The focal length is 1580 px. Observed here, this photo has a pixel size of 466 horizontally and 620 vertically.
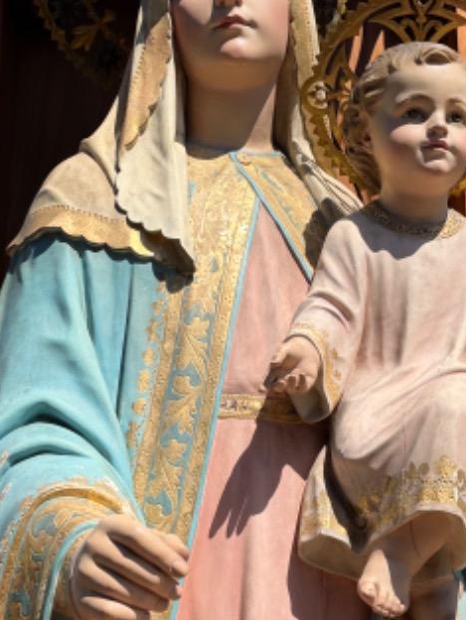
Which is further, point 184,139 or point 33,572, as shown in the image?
point 184,139

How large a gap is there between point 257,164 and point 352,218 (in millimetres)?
369

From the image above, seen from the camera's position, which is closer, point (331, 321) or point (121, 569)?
point (121, 569)

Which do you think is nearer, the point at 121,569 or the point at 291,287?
the point at 121,569

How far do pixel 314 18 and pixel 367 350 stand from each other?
0.99m

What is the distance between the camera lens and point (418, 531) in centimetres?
258

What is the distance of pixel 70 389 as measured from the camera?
9.15 ft

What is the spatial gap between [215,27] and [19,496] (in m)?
1.11

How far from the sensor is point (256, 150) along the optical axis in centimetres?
333

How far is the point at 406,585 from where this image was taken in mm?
2562

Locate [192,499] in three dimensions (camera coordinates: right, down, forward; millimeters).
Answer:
(-71, 333, 2772)

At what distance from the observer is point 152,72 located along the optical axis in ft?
10.5

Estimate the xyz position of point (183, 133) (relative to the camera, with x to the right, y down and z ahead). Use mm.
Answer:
(-102, -363, 3246)

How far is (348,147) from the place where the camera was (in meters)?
3.07

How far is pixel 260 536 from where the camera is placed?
2.74 meters

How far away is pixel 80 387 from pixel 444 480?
679 mm

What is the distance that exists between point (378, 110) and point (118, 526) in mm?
969

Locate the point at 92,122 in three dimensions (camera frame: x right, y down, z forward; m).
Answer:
(-0.36, -0.49, 4.08)

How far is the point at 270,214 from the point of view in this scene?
3.14m

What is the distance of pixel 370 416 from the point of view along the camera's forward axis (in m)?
2.72

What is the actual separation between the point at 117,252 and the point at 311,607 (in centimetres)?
76

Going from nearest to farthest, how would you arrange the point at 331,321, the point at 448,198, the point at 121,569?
the point at 121,569 < the point at 331,321 < the point at 448,198

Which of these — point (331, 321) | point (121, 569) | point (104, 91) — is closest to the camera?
point (121, 569)
